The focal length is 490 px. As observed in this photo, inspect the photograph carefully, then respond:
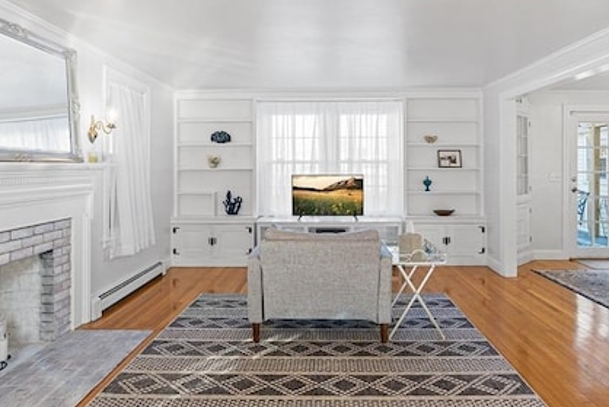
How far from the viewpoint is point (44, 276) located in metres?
3.80

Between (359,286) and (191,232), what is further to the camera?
(191,232)

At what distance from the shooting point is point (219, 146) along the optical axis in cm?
667

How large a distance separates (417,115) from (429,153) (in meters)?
0.54

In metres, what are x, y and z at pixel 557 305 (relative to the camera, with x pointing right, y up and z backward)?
(2.40, -0.96, -4.58)

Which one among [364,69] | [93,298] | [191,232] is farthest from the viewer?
[191,232]

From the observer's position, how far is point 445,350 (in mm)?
3497

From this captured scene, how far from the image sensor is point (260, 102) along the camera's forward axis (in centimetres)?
655

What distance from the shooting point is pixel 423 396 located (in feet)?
9.27

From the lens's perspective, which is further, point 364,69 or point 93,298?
point 364,69

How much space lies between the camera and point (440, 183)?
6.62 meters

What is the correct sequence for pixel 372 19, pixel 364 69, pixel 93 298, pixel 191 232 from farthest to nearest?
pixel 191 232, pixel 364 69, pixel 93 298, pixel 372 19

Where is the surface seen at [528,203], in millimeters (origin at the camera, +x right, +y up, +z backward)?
(2983, 4, -6391)

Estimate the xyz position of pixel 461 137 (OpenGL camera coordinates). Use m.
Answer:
(2.15, 0.90, -6.57)

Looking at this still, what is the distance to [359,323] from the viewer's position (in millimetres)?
4137

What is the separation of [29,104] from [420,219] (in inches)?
181

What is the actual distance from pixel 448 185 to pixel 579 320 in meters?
2.80

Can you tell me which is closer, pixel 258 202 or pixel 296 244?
pixel 296 244

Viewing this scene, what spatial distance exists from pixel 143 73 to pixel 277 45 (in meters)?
2.02

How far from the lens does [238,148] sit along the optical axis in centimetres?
667

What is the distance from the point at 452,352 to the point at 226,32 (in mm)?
2944

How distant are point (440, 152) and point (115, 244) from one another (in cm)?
423

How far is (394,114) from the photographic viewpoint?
6518 mm
